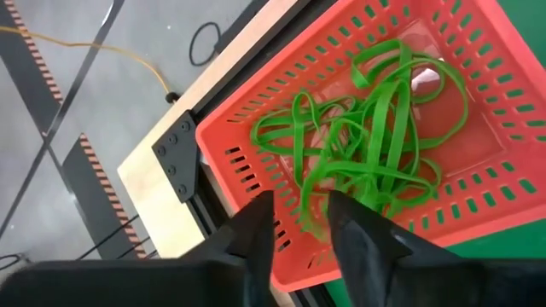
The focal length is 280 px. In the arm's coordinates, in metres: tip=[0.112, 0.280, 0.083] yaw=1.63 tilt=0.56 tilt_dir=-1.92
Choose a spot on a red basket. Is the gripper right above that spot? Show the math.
Red basket: pixel (490, 200)
Spot straight below the gripper: (347, 174)
Offset right in the picture ≈ 0.068 m
Offset up in the picture ≈ -0.002 m
Picture right, in the arm's axes = (cos(yaw), sin(yaw)) = (cos(1.63), sin(1.63)) = (-0.059, 0.998)
Picture up, in the arm's axes = (-sin(yaw), cos(yaw)) = (-0.998, -0.059)
Move = offset right × picture right + offset up × picture up = 0.068 × (-0.059, 0.998) + (-0.002) × (-0.998, -0.059) = (-0.002, 0.068) m
New position = tip + move = (0.112, 0.280) + (-0.002, 0.068) = (0.110, 0.348) m
Distance to move = √((-0.002)² + 0.068²) = 0.068 m
Lined up (within 0.02 m)? 0.068 ≥ 0.02, so no
